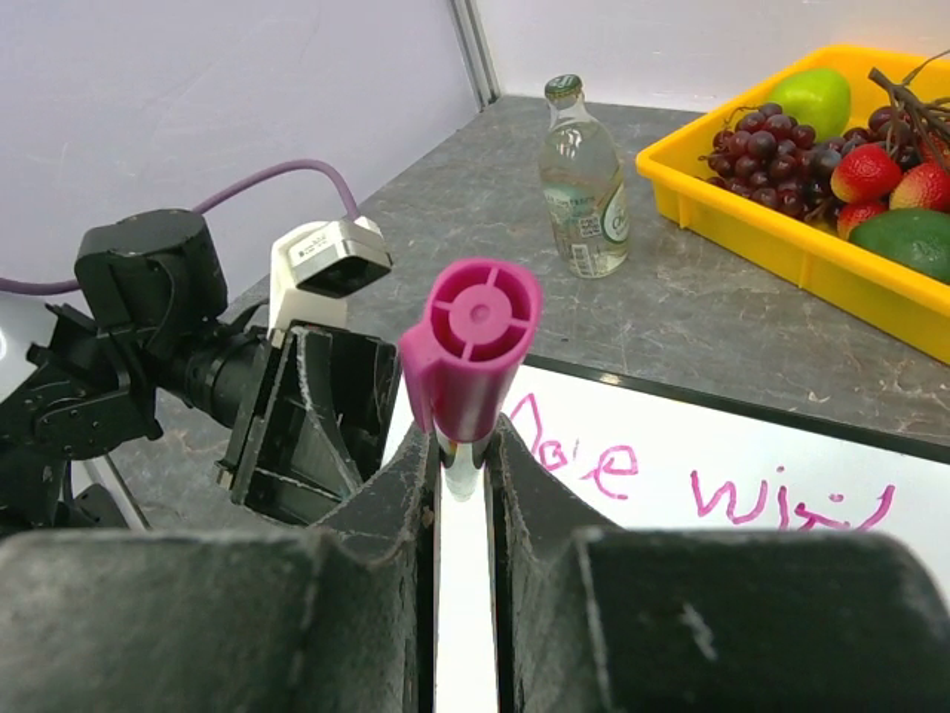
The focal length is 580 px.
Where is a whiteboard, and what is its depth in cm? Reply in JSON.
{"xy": [658, 461], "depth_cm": 23.4}
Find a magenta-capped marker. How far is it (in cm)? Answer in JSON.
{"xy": [493, 330], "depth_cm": 6.1}
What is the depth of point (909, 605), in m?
0.032
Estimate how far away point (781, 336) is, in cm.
41.8
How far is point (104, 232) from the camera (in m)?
0.318
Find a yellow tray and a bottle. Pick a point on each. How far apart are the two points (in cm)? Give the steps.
Yellow tray: pixel (895, 297), depth ~ 36.4 cm
Bottle: pixel (579, 164), depth ~ 45.0 cm
Gap across the image ~ 21.6 cm
Depth gap = 45.0 - 36.4 = 8.6 cm
Total distance = sqrt(gap across the image**2 + depth gap**2) = sqrt(21.6**2 + 8.6**2) = 23.2 cm
